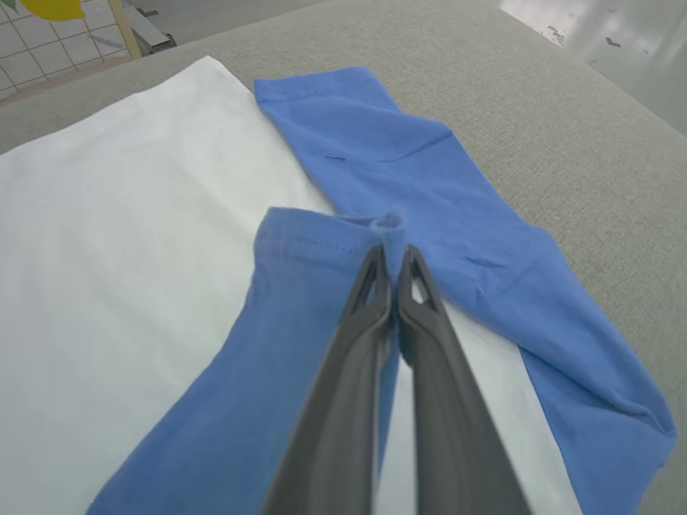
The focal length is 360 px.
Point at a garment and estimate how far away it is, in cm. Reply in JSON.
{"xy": [385, 161], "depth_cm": 24.5}
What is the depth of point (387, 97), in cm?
28.7
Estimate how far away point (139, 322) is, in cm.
16.6
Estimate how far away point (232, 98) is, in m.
0.256
